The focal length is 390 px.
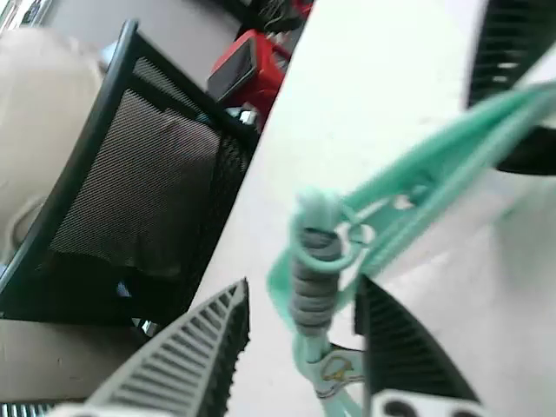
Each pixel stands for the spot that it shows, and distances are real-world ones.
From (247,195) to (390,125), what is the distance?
0.188 meters

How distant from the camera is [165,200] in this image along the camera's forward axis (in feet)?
2.362

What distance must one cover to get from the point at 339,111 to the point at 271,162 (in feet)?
0.324

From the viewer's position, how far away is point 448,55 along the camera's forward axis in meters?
0.338

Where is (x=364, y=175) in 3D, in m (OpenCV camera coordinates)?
(0.079, -0.031, 0.358)

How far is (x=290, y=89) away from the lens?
47.1 cm

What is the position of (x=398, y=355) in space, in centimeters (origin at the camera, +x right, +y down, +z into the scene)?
(2.8, 3.4, 9.2)

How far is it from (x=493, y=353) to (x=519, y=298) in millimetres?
38

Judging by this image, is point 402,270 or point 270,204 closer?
point 402,270

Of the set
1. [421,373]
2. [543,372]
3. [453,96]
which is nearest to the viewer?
[421,373]

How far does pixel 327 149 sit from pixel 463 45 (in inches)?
5.82

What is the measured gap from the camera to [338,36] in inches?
17.39

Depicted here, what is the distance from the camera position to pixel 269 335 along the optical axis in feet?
1.233

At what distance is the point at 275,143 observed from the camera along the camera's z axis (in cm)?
46.1

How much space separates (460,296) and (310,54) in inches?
12.78

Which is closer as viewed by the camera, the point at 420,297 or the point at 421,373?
the point at 421,373

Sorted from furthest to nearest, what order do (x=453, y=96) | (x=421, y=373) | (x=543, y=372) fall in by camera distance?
1. (x=453, y=96)
2. (x=543, y=372)
3. (x=421, y=373)

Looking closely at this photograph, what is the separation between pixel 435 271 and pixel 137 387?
0.822 feet

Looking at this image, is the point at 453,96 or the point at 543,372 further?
the point at 453,96

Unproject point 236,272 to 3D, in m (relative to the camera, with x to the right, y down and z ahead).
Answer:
(-0.047, 0.070, 0.439)

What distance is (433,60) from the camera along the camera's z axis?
34.6cm

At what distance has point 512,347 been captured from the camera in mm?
240

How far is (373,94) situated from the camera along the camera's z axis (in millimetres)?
380
